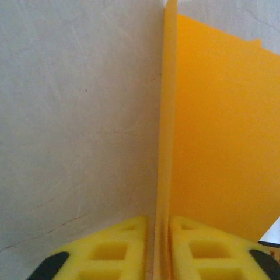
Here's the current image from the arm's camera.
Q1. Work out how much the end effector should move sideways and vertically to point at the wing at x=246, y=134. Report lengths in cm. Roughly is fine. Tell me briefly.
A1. 5 centimetres right and 2 centimetres up, roughly.

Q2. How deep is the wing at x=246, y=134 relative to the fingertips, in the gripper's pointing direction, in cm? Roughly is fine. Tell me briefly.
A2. 5 centimetres ahead.

